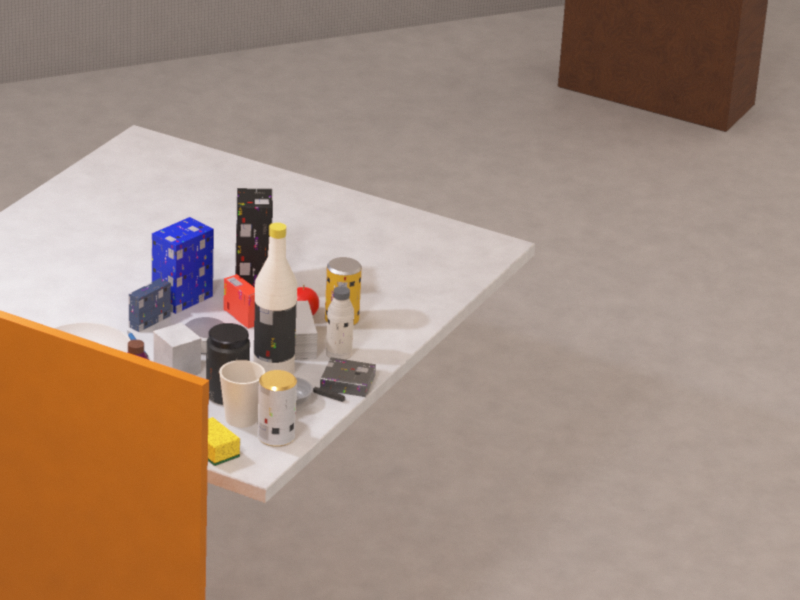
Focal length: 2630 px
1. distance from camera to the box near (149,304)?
The box near (149,304) sits 4.93 meters from the camera.
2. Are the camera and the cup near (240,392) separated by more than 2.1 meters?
yep
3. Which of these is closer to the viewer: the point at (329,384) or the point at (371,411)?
Of the point at (329,384) and the point at (371,411), the shallower in depth is the point at (329,384).
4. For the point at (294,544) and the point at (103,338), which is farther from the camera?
For the point at (294,544) versus the point at (103,338), the deeper object is the point at (294,544).
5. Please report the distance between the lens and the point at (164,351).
The camera sees the point at (164,351) at a depth of 4.78 meters.
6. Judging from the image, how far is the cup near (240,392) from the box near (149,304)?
The actual distance between the cup near (240,392) and the box near (149,304) is close to 0.40 meters.
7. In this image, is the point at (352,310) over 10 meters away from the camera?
nope
